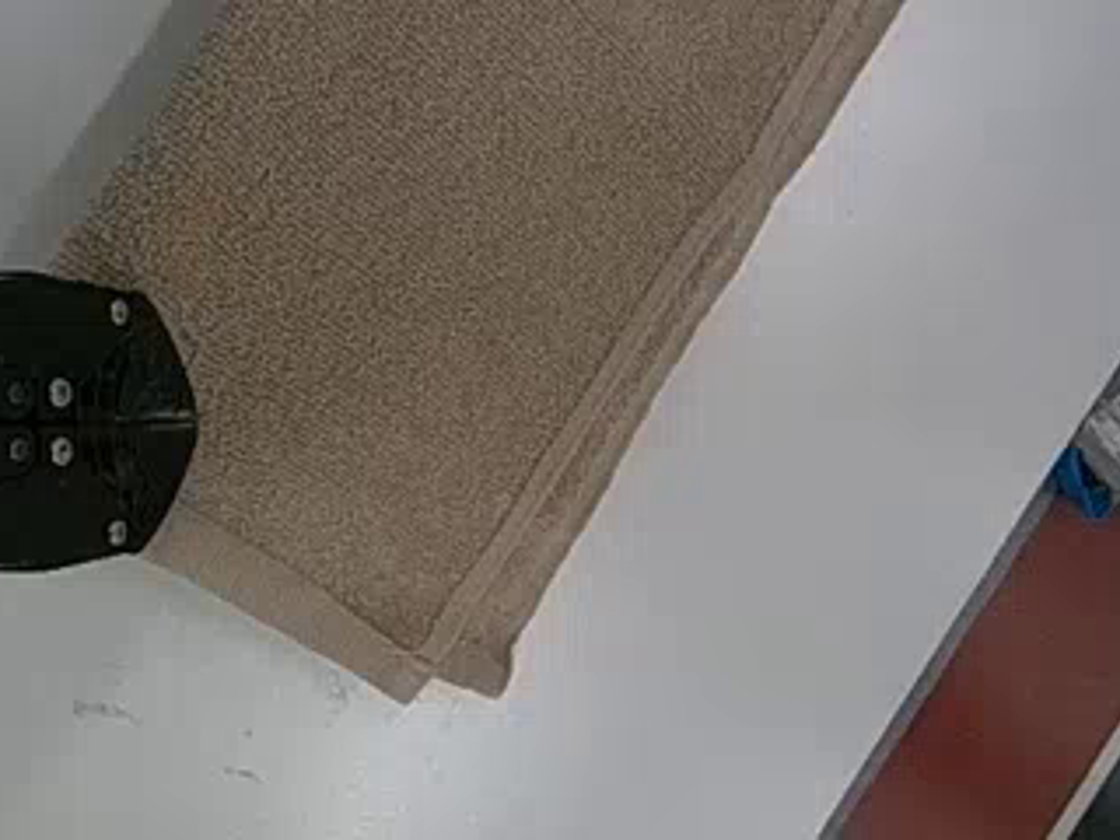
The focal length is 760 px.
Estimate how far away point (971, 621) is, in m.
1.739
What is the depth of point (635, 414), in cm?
24.5
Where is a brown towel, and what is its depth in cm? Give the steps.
Pixel: (428, 211)
Opposite edges: (179, 79), (669, 363)
Size in pixels = sqrt((669 - 179)^2 + (363 - 79)^2) = 566 px
Actual size ≈ 16.3 cm
Depth = focal length * actual size / size in pixels = 760 * 16.3 / 566 = 21.9 cm
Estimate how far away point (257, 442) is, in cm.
20.1
